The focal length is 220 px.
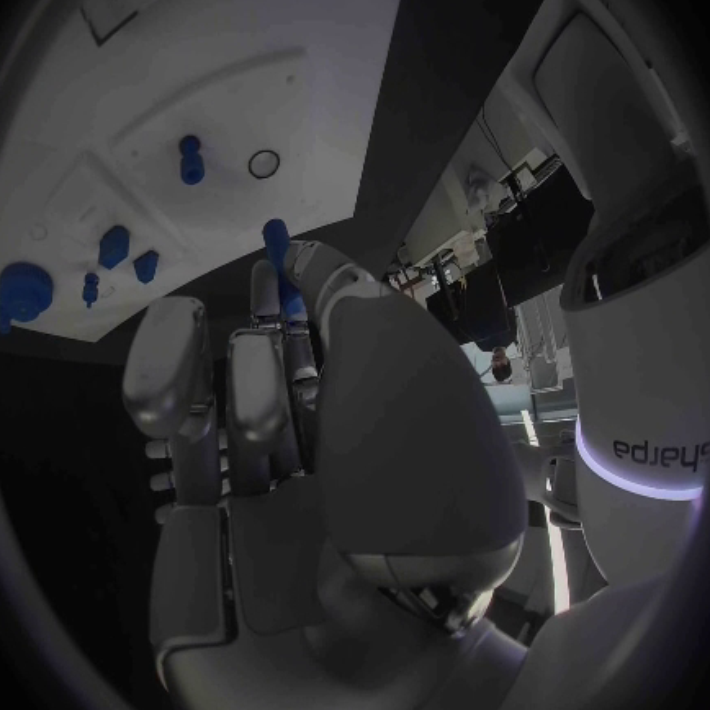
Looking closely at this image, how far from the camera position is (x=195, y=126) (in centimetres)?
7.1

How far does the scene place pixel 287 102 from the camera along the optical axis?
87 mm

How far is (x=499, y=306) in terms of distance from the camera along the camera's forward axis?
1.088 metres

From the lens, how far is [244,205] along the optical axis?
0.145 m

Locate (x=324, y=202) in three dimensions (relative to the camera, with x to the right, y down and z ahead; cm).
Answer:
(-2.8, -11.9, 19.1)

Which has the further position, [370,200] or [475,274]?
[475,274]

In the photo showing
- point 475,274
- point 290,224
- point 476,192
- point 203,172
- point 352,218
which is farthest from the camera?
point 475,274

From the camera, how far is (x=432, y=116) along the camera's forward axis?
135 millimetres

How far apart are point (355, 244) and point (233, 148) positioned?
228mm

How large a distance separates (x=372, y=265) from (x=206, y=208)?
330 millimetres

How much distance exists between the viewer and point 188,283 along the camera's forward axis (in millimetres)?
199

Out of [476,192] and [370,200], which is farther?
[476,192]

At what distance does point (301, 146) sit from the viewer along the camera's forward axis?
0.399ft

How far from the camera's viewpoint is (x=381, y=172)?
18.4 cm

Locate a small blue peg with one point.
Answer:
(278, 244)

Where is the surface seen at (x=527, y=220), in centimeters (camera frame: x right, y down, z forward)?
(81.7, -49.0, 77.5)

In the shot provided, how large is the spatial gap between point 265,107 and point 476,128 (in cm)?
107.1

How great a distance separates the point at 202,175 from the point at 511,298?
4.031 feet
